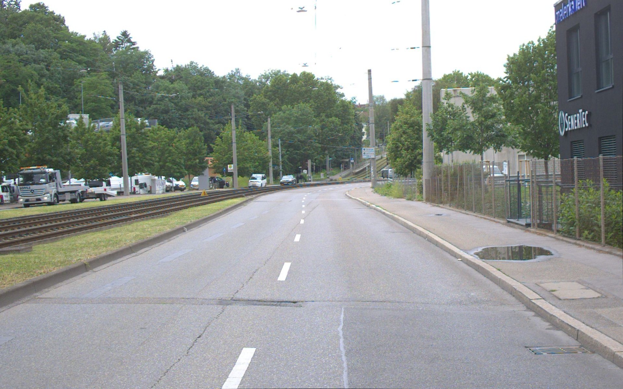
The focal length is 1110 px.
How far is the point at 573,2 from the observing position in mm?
38825

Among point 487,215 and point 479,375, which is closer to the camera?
point 479,375

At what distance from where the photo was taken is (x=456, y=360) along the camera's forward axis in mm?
9384

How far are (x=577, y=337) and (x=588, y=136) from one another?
2735 cm

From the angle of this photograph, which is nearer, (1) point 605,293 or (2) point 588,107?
(1) point 605,293

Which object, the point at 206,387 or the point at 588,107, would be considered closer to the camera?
the point at 206,387

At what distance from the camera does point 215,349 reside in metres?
9.85

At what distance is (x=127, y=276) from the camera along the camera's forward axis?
16.5 meters

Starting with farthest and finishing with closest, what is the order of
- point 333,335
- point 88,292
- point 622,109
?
point 622,109 → point 88,292 → point 333,335

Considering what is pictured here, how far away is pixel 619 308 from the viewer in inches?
477

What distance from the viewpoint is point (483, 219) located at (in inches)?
1278

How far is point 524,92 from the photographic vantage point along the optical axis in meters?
57.3

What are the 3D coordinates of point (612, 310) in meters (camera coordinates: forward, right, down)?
(12.03, 3.28, 1.29)

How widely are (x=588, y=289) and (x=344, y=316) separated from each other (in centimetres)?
352

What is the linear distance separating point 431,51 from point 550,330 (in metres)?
45.9

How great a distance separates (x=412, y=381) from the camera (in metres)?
8.33

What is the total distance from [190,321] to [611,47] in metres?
25.9

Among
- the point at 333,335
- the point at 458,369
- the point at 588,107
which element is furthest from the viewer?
the point at 588,107

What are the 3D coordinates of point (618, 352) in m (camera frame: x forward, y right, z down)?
(9.28, 2.58, 1.34)

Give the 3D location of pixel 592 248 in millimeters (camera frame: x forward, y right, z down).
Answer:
(19902, 5069, 1037)

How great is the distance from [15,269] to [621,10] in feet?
72.3

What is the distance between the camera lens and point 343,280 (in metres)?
16.0

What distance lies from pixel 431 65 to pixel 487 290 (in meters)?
42.2
